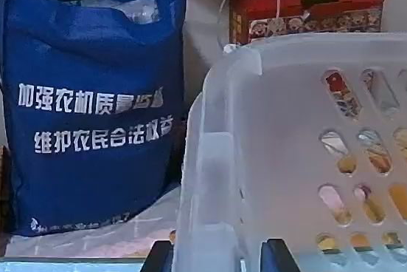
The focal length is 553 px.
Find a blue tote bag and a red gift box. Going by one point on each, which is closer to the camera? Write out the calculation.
Blue tote bag: at (91, 100), depth ≈ 68.9 cm
Red gift box: at (306, 7), depth ≈ 87.2 cm
Depths: 68.9 < 87.2
Closer: blue tote bag
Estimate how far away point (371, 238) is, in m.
0.244
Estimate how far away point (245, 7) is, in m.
0.849
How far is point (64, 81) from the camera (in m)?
0.676
